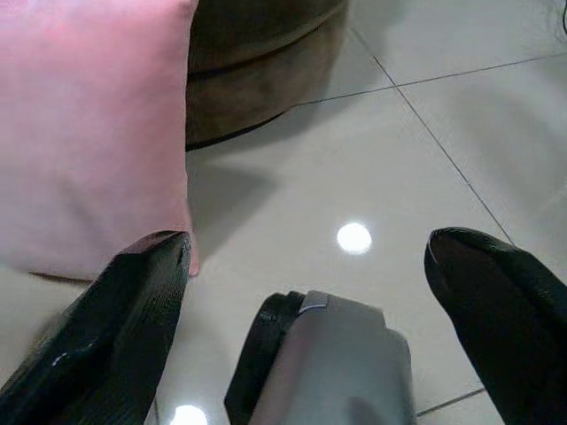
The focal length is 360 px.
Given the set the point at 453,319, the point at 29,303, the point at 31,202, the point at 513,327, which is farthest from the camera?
the point at 29,303

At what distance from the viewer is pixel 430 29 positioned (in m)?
0.897

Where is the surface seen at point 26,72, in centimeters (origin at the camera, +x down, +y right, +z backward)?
(-11.8, -21.3, -30.3)

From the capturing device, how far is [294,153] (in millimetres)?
682

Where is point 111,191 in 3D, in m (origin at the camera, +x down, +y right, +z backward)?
(-0.021, -0.173, -0.368)

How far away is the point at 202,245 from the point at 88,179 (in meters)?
0.237

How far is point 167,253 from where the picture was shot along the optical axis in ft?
0.275

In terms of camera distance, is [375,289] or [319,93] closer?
[375,289]

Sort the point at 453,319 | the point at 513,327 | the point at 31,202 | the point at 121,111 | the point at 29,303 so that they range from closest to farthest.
the point at 513,327
the point at 453,319
the point at 121,111
the point at 31,202
the point at 29,303

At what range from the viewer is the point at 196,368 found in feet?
1.547

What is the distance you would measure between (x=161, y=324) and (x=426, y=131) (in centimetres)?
74.9

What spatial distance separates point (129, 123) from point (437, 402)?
1.577ft

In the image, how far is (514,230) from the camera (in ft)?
1.968

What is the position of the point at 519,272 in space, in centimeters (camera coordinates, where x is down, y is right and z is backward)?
(1.2, 4.7, -6.9)

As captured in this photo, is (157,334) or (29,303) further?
(29,303)

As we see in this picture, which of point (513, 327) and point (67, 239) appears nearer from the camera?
point (513, 327)

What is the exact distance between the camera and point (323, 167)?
0.662 metres

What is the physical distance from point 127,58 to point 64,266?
272 millimetres

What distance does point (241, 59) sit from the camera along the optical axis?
1.633ft

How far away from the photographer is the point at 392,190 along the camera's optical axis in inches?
25.07

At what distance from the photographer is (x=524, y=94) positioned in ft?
2.608

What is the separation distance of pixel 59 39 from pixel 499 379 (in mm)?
363

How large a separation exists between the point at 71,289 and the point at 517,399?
0.552m
